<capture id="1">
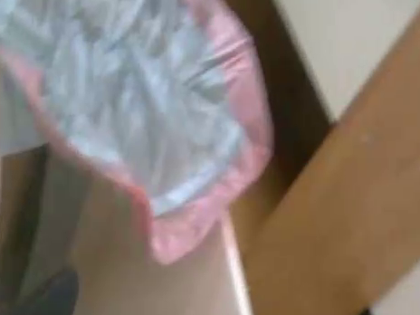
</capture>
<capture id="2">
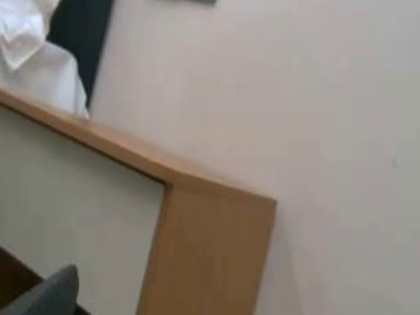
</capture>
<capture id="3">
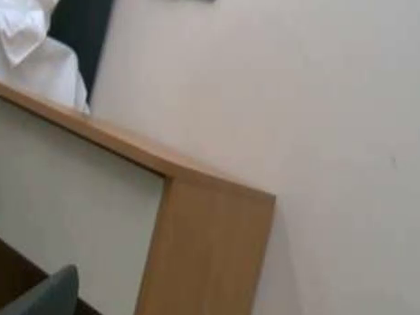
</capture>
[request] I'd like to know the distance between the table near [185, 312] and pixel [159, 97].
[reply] Somewhere around 17.0 inches.
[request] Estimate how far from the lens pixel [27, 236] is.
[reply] The depth is 24.1 inches.
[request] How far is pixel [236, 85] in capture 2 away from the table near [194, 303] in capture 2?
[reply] ~14.3 inches
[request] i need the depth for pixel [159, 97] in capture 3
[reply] Estimated at 36.8 inches.
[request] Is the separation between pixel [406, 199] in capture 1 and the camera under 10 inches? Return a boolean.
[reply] false
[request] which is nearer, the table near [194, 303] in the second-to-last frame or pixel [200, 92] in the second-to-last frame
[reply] the table near [194, 303] in the second-to-last frame
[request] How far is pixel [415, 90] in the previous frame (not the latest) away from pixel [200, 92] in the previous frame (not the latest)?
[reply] It comes to 15.4 inches.
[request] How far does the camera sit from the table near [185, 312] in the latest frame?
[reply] Approximately 23.2 inches.
